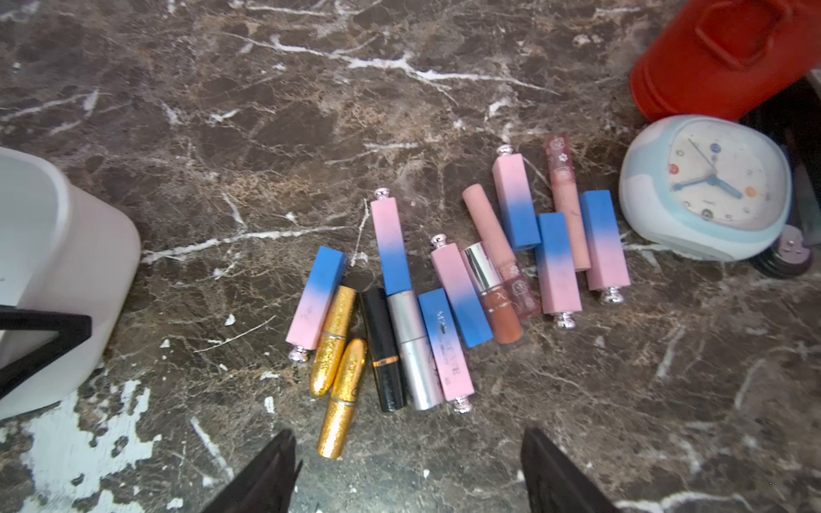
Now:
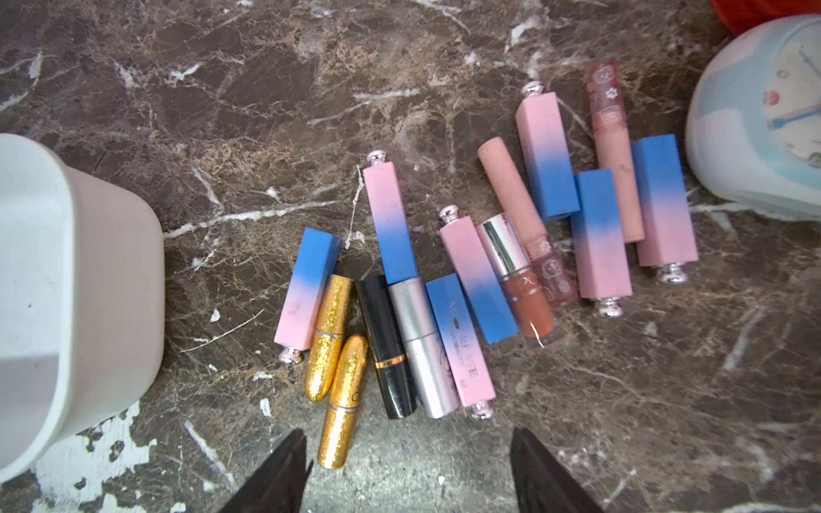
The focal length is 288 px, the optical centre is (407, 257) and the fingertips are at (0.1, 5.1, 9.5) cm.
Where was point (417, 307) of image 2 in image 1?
[410, 314]
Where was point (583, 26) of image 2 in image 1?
[543, 107]
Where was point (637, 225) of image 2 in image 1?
[585, 256]
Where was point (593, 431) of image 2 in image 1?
[555, 428]
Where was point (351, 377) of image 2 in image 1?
[352, 374]
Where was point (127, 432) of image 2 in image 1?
[133, 428]
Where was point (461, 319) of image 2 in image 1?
[446, 326]
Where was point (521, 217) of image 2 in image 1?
[496, 246]
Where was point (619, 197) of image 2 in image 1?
[571, 235]
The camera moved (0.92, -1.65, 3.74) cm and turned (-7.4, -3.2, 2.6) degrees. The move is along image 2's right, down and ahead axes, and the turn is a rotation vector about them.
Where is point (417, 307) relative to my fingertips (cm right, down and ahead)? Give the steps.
Match in image 1: (410, 314)
Lens distortion: small
Without the rotation = (410, 314) rotated by (7.4, 3.2, -2.6) degrees = (428, 276)
Disparity in y = 276 - 307 = -31 px
Pixels from centre = 276 - 257 = 19 px
Depth = (focal length * move down - pixels from centre * move ahead) / disparity = (288 * (-1.65) - 19 * 3.74) / (-31) = (-475.2 - 71.06) / (-31) = -546.26 / (-31) = 17.6 cm
Right of the camera ≈ 0.6 cm
Down from the camera ≈ 2.8 cm
From the fingertips = (right, down, depth) - fingertips = (0.6, 2.8, 17.6) - (0.1, 5.1, 9.5) = (0.5, -2.3, 8.1) cm
Between the fingers? no
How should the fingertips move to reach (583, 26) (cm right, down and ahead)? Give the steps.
Match in image 1: (543, 107)
Lens distortion: small
Without the rotation = (543, 107) rotated by (7.4, 3.2, -2.6) degrees = (567, 43)
Disparity in y = 43 - 26 = 17 px
Pixels from centre = 43 - 257 = -214 px
Depth = (focal length * move down - pixels from centre * move ahead) / disparity = (288 * (-1.65) - (-214) * 3.74) / 17 = (-475.2 - (-800.36)) / 17 = 325.16 / 17 = 19.1 cm
Right of the camera ≈ 11.7 cm
Down from the camera ≈ -14.3 cm
From the fingertips = (right, down, depth) - fingertips = (11.7, -14.3, 19.1) - (0.1, 5.1, 9.5) = (11.6, -19.4, 9.6) cm
Between the fingers? no
